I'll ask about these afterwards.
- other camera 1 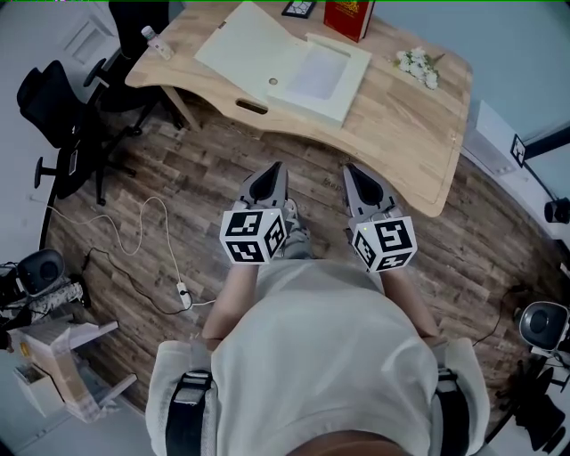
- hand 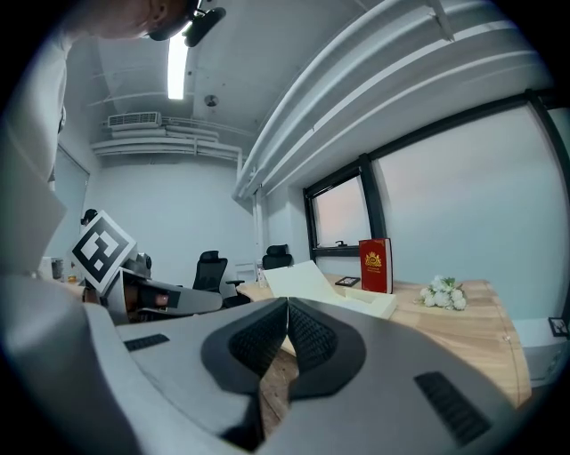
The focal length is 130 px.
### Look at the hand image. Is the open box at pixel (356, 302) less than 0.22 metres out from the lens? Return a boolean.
false

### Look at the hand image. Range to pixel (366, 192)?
1.09 metres

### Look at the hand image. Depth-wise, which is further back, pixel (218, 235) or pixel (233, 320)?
pixel (218, 235)

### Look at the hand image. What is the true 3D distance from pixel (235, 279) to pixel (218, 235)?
0.81 metres

